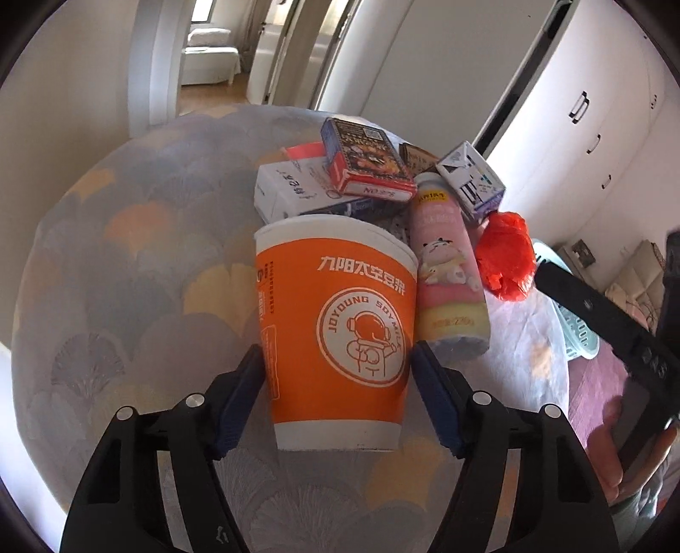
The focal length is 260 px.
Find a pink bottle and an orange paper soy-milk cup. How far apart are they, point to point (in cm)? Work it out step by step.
Pink bottle: at (451, 315), depth ~ 13.1 cm
Orange paper soy-milk cup: at (336, 281), depth ~ 10.8 cm
Difference in the image plane ~ 6.4 cm
Depth difference = 13.1 - 10.8 = 2.3 cm
Total distance = sqrt(difference in the image plane**2 + depth difference**2) = sqrt(6.4**2 + 2.3**2) = 6.8 cm
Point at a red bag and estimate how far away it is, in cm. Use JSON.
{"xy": [506, 260], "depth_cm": 20.2}
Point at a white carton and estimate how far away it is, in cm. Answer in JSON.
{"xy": [478, 187], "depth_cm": 18.0}
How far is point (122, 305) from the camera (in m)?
0.112
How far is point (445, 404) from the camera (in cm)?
7.4
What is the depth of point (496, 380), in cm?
17.2
